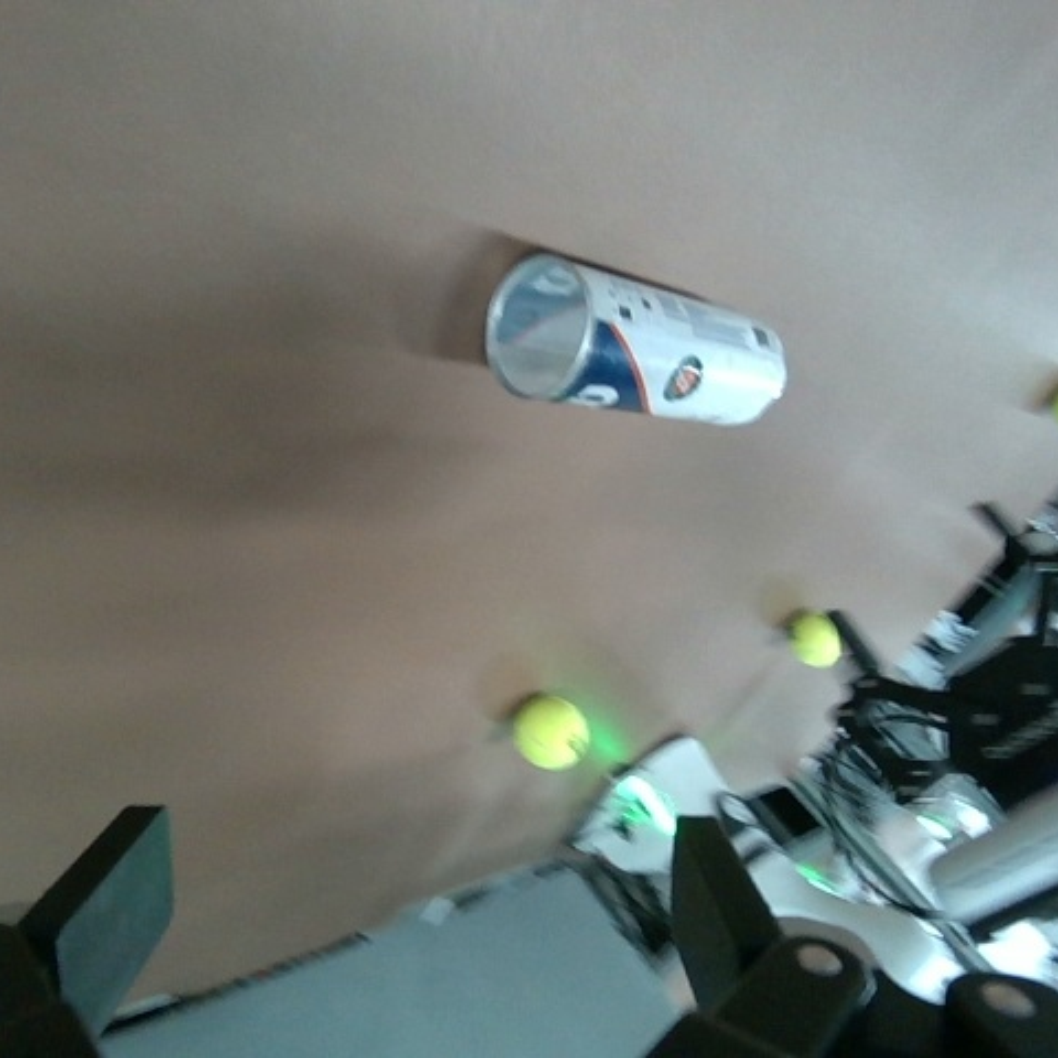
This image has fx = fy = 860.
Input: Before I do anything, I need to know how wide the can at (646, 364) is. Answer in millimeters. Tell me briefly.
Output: The real-world width of the can at (646, 364) is close to 71 mm.
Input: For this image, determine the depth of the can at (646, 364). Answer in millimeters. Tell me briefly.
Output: In this image, the depth of the can at (646, 364) is roughly 469 mm.
